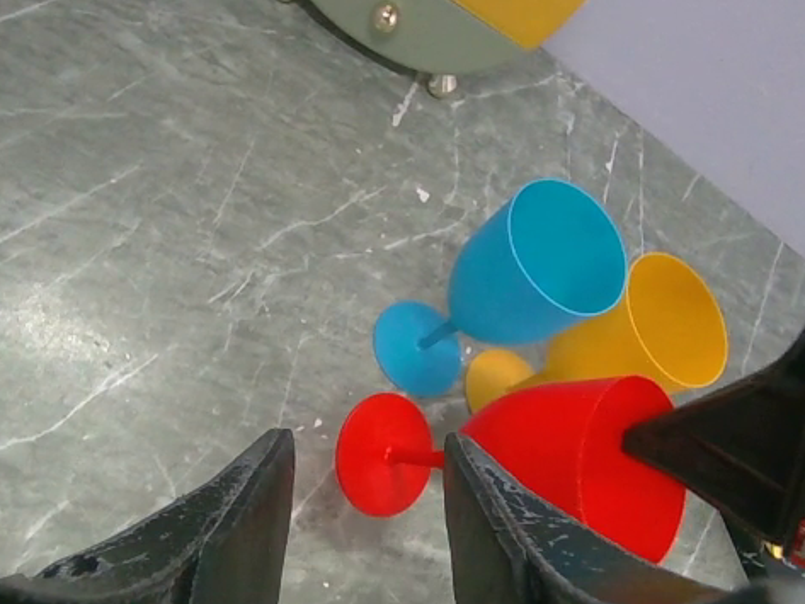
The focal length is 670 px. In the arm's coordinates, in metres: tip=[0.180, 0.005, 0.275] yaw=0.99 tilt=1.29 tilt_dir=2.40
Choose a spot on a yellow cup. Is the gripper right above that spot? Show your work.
Yellow cup: pixel (666, 334)
Spot straight below the gripper: (151, 553)
Gap right in the image ~ 0.281 m
Gap up in the image ~ 0.142 m
Image right, in the arm's axes = (cos(yaw), sin(yaw)) = (cos(0.99), sin(0.99)) = (0.549, 0.836)
Image up, in the arm's axes = (-sin(yaw), cos(yaw)) = (-0.836, 0.549)
Move = gap right * image right + gap up * image up = 0.281 * (0.549, 0.836) + 0.142 * (-0.836, 0.549) = (0.036, 0.313) m
New position = tip + move = (0.180, 0.005) + (0.036, 0.313) = (0.216, 0.318) m
Distance to move = sqrt(0.036**2 + 0.313**2) = 0.315 m
Lined up (within 0.02 m)? 0.315 >= 0.02, so no
